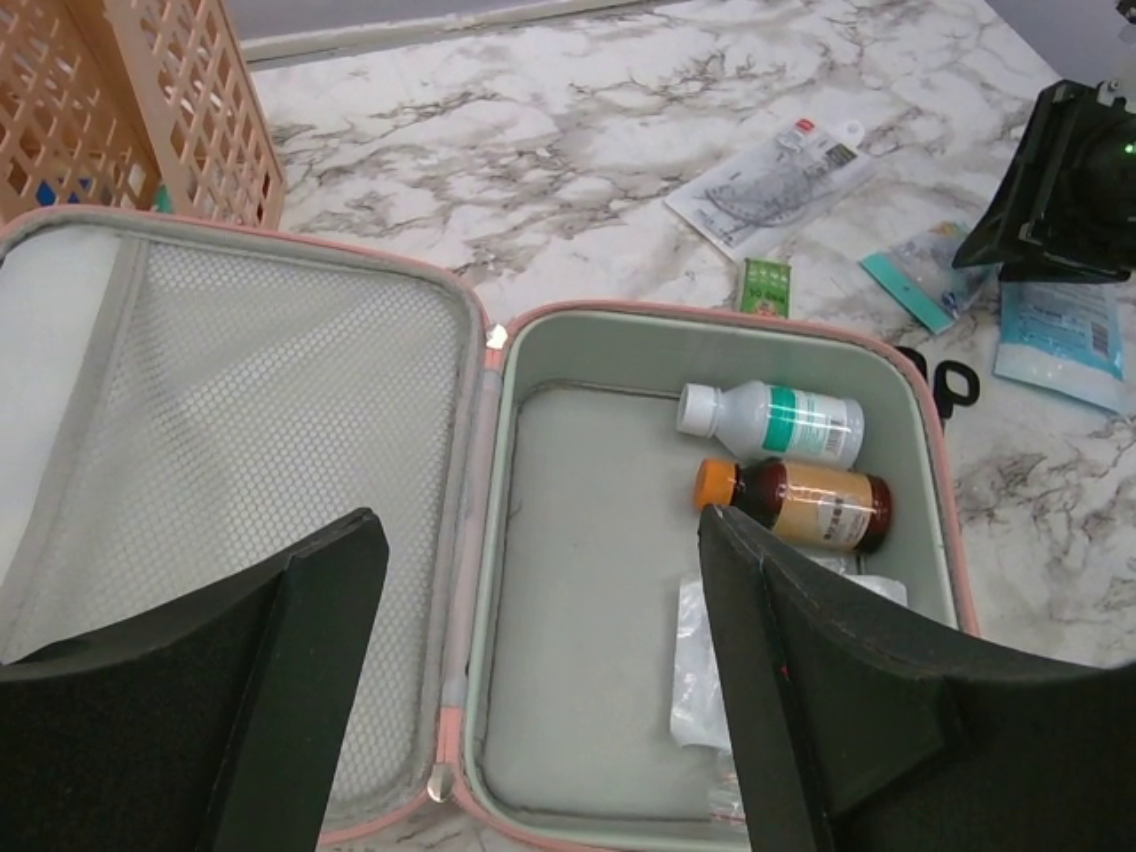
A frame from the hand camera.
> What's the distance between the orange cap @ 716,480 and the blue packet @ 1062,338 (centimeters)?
30.2 centimeters
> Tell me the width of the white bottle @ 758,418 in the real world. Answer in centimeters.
3.9 centimeters
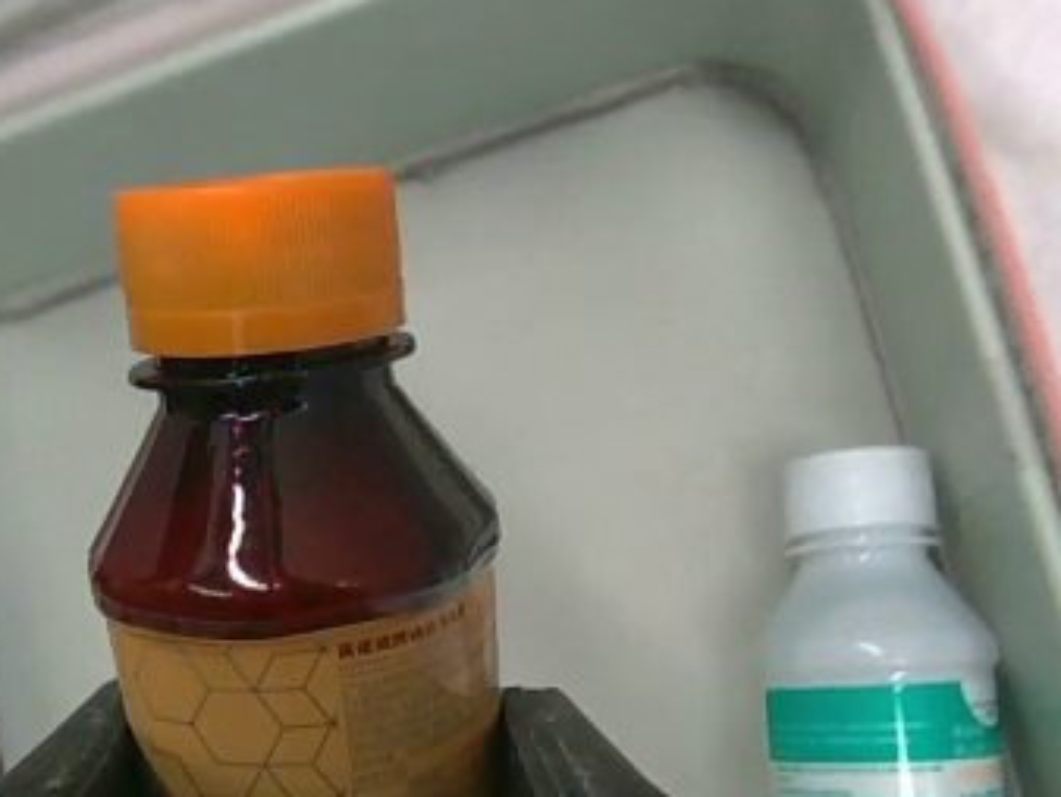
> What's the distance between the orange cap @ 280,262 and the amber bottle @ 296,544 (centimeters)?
2.5 centimeters
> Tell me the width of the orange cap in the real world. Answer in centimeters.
1.5 centimeters
